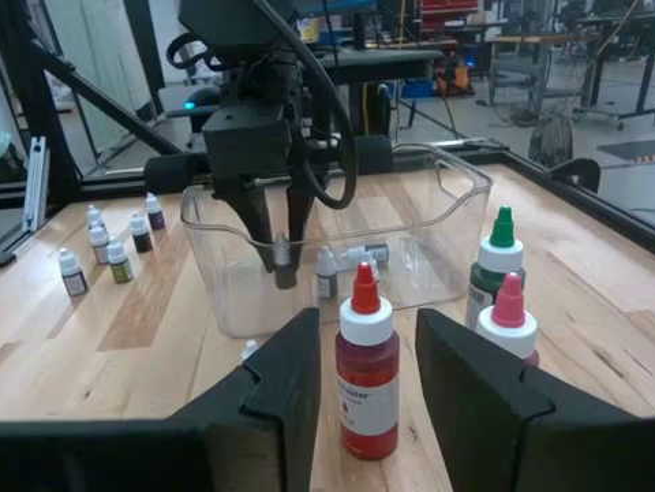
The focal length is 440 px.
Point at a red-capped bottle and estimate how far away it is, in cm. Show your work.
Pixel: (369, 340)
Edge pixels: (337, 360), (399, 360)
Size in pixels = 399 - 337 = 62 px
Physical size: about 3.2 cm
Depth = focal length * physical size / size in pixels = 440 * 3.2 / 62 = 22.7 cm
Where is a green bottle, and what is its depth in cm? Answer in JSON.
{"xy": [502, 248], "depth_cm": 28.2}
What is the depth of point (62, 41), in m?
3.46
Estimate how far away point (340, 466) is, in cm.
25.9
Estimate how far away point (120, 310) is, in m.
0.42
